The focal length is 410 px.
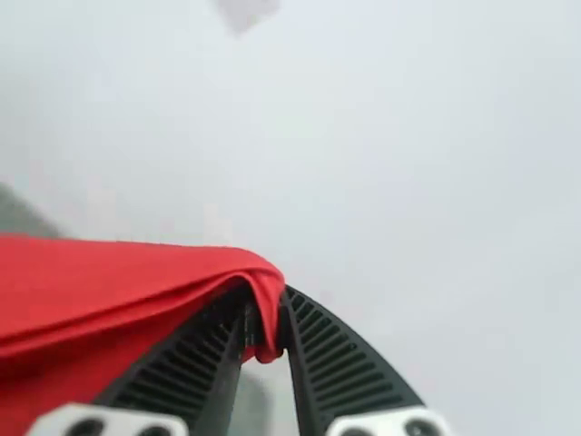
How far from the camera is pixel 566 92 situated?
1.417ft

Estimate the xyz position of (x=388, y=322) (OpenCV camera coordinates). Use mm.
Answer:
(123, 144, 566)

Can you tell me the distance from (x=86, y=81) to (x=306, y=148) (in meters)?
0.26

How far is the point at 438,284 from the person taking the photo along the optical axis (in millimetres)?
535

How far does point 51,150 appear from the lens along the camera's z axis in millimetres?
505

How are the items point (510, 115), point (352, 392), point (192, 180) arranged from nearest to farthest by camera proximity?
point (352, 392) → point (510, 115) → point (192, 180)

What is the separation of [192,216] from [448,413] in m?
0.45

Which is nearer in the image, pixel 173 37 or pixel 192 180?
pixel 173 37

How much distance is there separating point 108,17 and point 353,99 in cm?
27.9

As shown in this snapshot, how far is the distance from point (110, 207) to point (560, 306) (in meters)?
0.59

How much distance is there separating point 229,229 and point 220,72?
0.645 ft

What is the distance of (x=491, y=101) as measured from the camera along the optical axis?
44.6 cm

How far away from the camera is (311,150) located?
48.4 cm

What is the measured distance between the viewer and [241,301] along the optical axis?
0.398 ft

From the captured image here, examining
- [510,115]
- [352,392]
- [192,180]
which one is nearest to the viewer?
[352,392]

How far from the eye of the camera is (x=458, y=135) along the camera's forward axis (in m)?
0.46

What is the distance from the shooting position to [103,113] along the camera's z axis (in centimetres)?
48.9

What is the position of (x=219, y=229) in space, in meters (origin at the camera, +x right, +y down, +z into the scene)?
(-0.108, 0.015, 0.547)

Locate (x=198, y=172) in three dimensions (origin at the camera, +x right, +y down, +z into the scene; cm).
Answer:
(-12.8, -5.9, 51.9)

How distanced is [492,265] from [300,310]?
1.533 ft

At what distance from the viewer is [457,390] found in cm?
57.3

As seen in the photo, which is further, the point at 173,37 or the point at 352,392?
the point at 173,37
